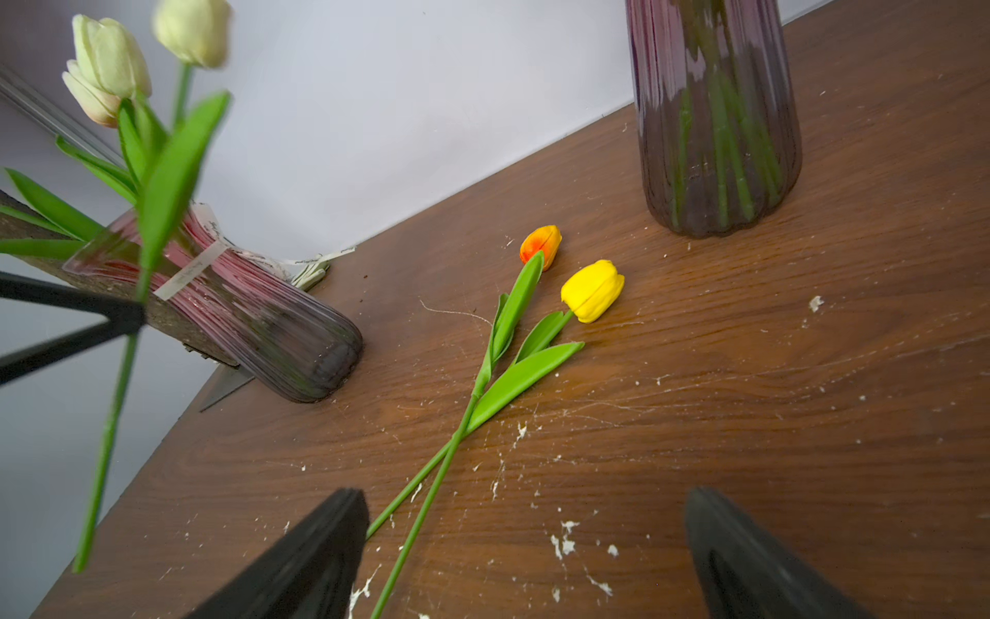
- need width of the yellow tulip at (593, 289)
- Around 4.2 cm.
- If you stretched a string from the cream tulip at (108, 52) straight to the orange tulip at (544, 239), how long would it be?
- Around 34.2 cm.
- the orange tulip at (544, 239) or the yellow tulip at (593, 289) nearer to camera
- The yellow tulip.
